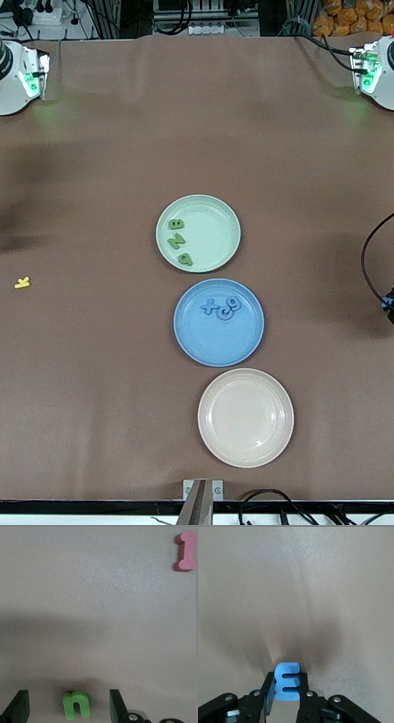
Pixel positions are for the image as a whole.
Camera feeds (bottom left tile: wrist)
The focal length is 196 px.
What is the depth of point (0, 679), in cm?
18.1
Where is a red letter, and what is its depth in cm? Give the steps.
Pixel: (187, 551)
Opposite edges: (186, 571), (188, 531)
Size in pixels = sqrt((188 - 186)^2 + (571 - 531)^2) = 40 px
Physical size ≈ 3.3 cm
Distance = focal length * physical size / size in pixels = 196 * 3.3 / 40 = 16.2 cm
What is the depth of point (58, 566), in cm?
17.1
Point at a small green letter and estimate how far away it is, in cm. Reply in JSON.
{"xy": [76, 696], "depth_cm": 17.7}
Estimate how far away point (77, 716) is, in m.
0.188
